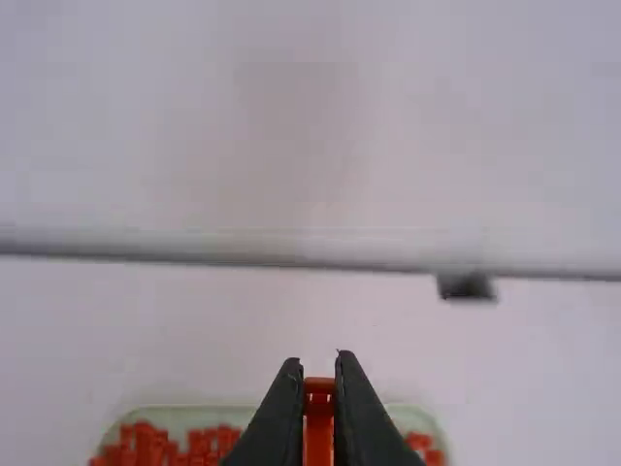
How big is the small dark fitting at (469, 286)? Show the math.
Real span ≈ 6.4 cm
Opposite edges: (437, 285), (492, 287)
Span in pixels = √((492 − 437)² + (287 − 285)²) = 55 px
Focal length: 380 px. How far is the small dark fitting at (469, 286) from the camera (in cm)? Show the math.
Distance from the camera = focal length × real span / span in pixels = 380 × 6.4 / 55 = 44.2 cm
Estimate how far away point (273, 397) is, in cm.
7.0
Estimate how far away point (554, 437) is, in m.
0.34
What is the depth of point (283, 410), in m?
0.07
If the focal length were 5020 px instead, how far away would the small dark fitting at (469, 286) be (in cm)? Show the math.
Distance from the camera = focal length × real span / span in pixels = 5020 × 6.4 / 55 = 584.1 cm
